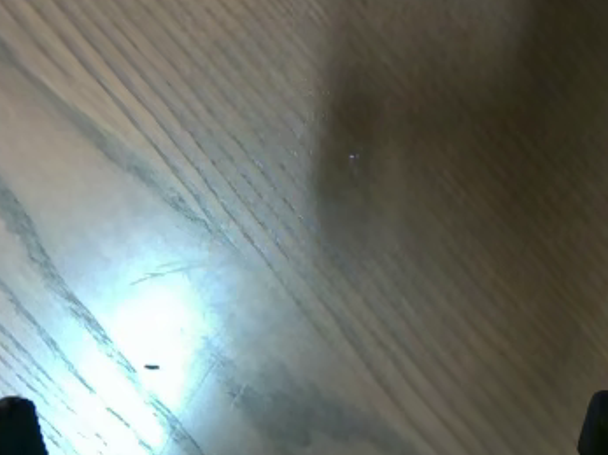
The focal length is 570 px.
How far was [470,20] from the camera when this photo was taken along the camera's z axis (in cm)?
21.6

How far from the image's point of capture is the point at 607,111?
0.220m

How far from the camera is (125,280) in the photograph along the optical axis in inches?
9.19

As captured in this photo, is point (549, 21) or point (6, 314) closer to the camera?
point (549, 21)

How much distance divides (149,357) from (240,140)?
0.322ft

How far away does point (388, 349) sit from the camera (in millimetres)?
234

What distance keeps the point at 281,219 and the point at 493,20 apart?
0.112 metres

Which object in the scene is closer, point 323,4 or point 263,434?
point 323,4

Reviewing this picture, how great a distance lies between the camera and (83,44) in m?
0.221

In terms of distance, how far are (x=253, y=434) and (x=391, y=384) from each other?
0.205 ft

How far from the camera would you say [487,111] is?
0.221m

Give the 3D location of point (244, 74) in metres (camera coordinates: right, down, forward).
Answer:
(-0.023, -0.060, 0.221)

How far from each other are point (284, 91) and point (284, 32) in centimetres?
2.3

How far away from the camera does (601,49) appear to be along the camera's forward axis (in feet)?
0.711

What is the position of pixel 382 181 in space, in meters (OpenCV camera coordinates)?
(0.031, -0.018, 0.225)

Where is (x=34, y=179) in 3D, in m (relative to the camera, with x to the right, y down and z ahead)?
(-0.110, -0.020, 0.228)

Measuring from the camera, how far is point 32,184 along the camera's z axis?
0.750ft

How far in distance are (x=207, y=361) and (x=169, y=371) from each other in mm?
17

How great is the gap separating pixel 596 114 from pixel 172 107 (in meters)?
0.165

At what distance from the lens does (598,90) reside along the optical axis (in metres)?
0.219
